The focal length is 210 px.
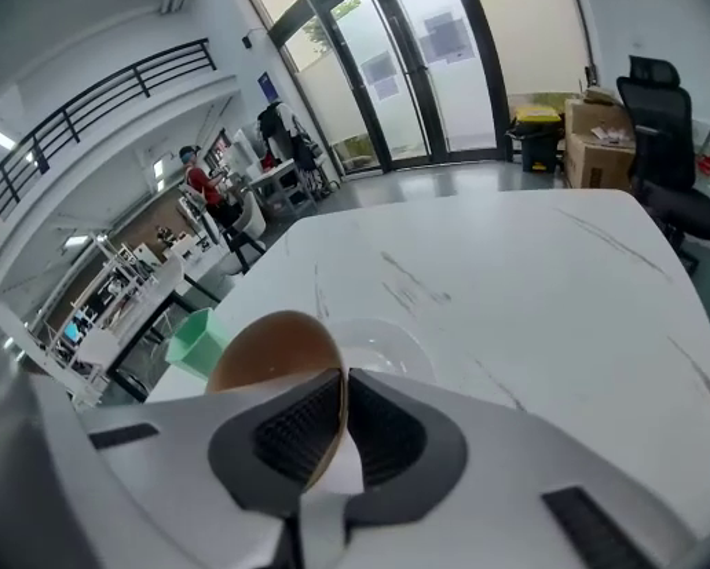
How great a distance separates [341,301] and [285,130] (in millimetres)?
3198

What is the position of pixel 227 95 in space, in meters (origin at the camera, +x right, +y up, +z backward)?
(-2.193, 3.222, -2.382)

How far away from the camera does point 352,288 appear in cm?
26.7

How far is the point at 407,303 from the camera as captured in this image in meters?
0.22

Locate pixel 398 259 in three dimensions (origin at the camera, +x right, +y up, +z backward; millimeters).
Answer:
(57, 32, -270)

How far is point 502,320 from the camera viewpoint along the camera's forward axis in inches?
6.35

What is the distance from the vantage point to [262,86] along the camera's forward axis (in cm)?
219.1

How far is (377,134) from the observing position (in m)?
2.38

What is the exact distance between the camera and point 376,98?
79.35 inches

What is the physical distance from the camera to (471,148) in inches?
76.01

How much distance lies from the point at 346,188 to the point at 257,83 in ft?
7.38

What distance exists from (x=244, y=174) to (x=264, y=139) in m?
1.37

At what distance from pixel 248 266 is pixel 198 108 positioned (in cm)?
336.1

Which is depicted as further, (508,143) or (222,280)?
(222,280)

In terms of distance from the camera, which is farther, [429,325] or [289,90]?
[289,90]

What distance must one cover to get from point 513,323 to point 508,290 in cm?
3.7

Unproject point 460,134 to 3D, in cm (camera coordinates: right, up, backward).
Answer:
(121.9, 167.8, -187.6)

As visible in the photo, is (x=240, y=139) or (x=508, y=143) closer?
(x=508, y=143)

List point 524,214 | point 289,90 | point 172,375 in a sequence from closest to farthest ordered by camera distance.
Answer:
point 524,214 → point 172,375 → point 289,90

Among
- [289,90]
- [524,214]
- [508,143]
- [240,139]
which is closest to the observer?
[524,214]

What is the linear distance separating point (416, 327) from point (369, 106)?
303.0cm

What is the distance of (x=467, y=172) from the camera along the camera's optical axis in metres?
1.94

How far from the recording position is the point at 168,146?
9.813 ft
